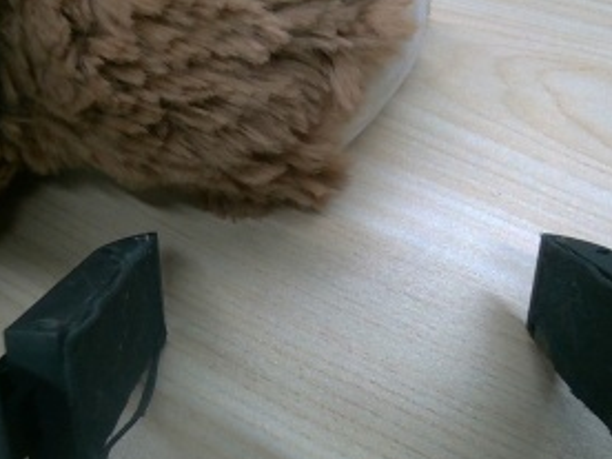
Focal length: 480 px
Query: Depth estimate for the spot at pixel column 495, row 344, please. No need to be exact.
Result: 10 cm
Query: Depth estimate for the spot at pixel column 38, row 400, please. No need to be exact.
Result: 6 cm
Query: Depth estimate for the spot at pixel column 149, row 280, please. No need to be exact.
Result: 8 cm
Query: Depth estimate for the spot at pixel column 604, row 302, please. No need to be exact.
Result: 7 cm
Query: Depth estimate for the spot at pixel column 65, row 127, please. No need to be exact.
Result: 9 cm
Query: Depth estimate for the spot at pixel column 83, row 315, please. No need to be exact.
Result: 6 cm
